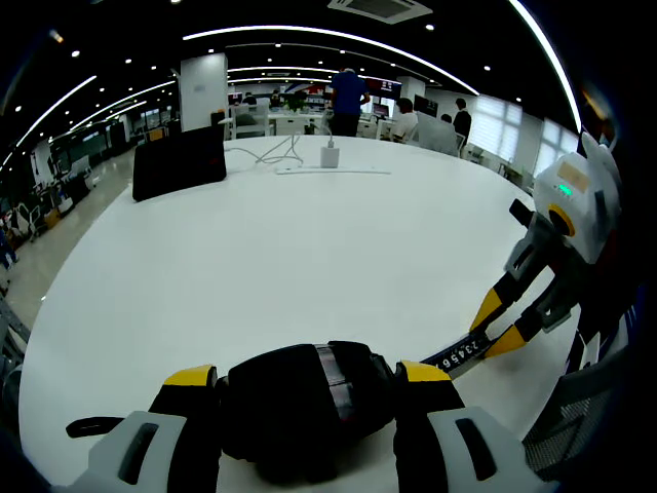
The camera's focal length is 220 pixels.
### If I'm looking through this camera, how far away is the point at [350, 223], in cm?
about 31.1 centimeters

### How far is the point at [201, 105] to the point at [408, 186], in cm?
about 541.3 centimeters

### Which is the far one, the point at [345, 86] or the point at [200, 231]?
the point at [345, 86]

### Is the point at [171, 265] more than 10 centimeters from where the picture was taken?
yes

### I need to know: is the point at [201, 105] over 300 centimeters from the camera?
yes

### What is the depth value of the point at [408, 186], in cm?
about 47.8 centimeters

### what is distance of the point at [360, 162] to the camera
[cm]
about 59.7 centimeters

